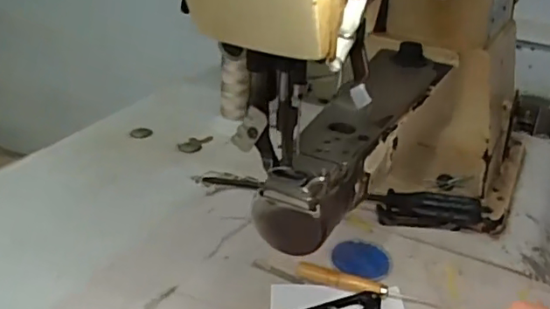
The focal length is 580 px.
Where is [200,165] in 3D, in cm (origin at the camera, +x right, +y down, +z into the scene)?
(-7.2, 1.0, 59.7)

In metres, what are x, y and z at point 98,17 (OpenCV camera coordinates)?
(-0.423, -0.336, 1.459)

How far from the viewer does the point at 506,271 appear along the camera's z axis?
0.472 m

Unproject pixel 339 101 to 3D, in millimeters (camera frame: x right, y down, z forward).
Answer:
(42, -34, 362)

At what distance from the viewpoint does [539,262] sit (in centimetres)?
49.2

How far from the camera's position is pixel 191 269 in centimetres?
46.3

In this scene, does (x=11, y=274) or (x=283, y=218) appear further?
(x=11, y=274)

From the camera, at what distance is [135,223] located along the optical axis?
51.2 centimetres

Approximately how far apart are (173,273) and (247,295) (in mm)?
60

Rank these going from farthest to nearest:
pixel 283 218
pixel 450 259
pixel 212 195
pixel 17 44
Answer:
pixel 17 44
pixel 212 195
pixel 450 259
pixel 283 218

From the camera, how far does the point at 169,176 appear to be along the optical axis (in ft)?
1.918

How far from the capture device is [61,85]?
165.9 centimetres

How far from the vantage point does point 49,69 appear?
5.341ft

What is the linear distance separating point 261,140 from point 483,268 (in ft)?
0.892

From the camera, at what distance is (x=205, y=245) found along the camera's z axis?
1.598 ft

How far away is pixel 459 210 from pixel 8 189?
0.396 metres

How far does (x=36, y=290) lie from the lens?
1.435 ft

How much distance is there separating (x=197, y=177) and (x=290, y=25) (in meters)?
0.367

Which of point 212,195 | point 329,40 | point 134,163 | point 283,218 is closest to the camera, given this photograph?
point 329,40

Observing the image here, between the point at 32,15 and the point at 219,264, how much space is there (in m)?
1.258

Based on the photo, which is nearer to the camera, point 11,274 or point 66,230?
point 11,274

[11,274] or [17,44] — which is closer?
[11,274]

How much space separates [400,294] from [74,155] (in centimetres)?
35.7
